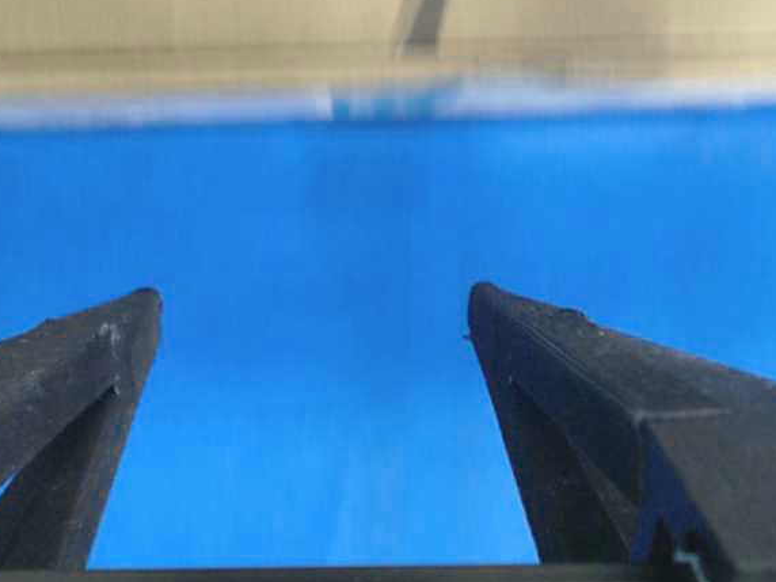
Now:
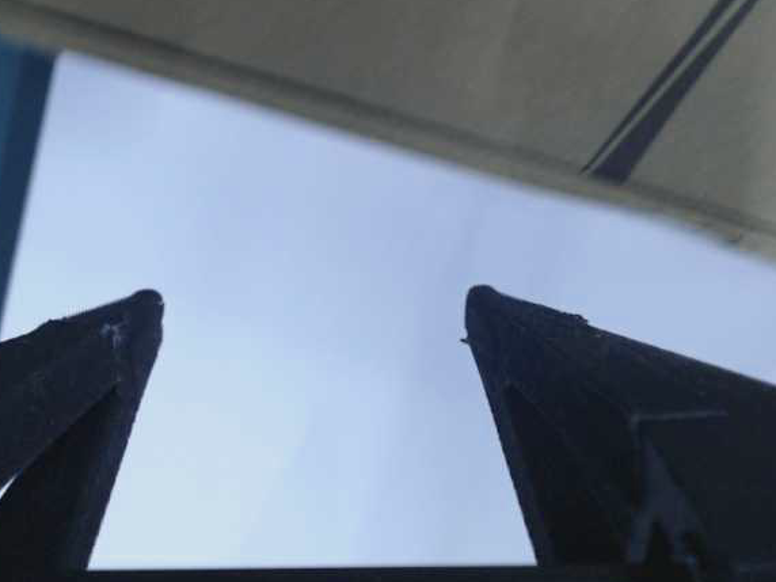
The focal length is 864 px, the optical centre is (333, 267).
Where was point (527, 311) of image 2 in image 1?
on the gripper
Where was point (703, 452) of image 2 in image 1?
on the gripper
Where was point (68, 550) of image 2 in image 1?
on the gripper
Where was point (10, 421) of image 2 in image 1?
on the gripper
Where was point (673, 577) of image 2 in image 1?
on the gripper
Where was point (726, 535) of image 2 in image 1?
on the gripper
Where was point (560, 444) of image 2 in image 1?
on the gripper
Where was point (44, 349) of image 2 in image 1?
on the gripper
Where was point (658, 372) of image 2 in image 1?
on the gripper
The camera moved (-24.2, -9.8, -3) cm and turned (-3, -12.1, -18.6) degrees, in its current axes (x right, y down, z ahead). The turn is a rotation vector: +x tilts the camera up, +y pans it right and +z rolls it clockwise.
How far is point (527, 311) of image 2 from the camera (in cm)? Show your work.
Match in image 1: it moves with the camera, so can't triangulate
Depth ≈ 14.8 cm
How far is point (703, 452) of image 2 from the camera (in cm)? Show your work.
Match in image 1: it moves with the camera, so can't triangulate
Depth ≈ 9.2 cm
